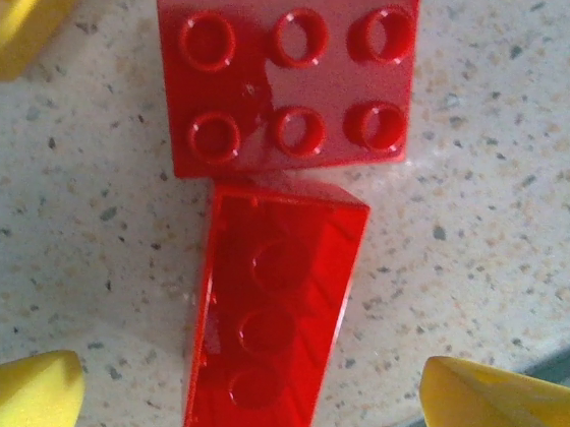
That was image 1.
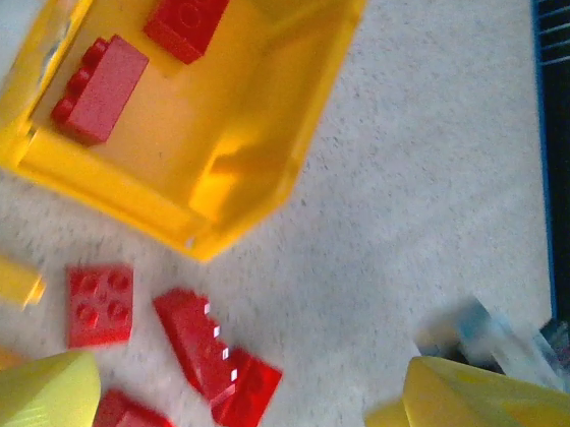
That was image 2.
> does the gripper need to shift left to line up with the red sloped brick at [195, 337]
Yes.
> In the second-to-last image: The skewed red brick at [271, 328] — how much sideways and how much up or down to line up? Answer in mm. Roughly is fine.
5 mm to the right, then 11 mm up.
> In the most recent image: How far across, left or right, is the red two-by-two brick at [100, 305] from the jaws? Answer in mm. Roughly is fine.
78 mm to the left.
